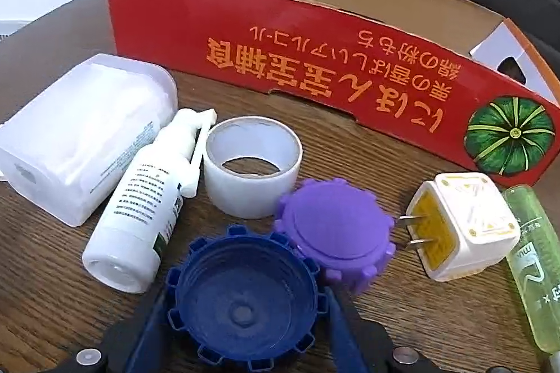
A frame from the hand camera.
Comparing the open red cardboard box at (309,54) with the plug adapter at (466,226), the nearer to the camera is the plug adapter.
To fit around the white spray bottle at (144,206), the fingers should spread 3 centimeters.
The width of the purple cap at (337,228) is 5 centimeters.
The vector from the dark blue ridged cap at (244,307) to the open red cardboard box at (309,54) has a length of 14 centimeters.
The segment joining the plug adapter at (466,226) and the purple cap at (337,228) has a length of 5 centimeters.
